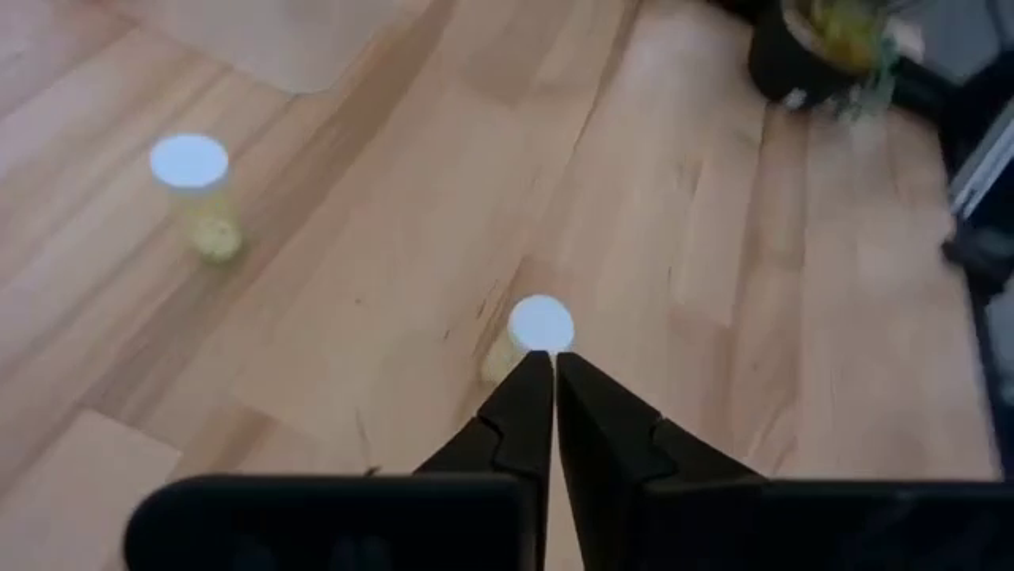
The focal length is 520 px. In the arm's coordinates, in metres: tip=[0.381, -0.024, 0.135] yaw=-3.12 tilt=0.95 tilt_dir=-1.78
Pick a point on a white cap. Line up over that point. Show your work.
White cap: at (187, 157)
Spot straight below the gripper: (434, 500)
Gap right in the image ≈ -0.116 m
Gap up in the image ≈ 0.103 m
Image right, in the arm's axes = (cos(yaw), sin(yaw)) = (cos(-3.12), sin(-3.12)) = (-1.000, -0.022)
Image up, in the arm's axes = (-sin(yaw), cos(yaw)) = (0.022, -1.000)
Move = gap right × image right + gap up × image up = -0.116 × (-1.000, -0.022) + 0.103 × (0.022, -1.000) = (0.118, -0.100) m
Goal = tip + move = (0.381, -0.024) + (0.118, -0.100) = (0.499, -0.124) m
Distance to move = √(0.118² + (-0.100)²) = 0.155 m
Lined up before moving (within 0.02 m)? 0.155 ≥ 0.02, so no
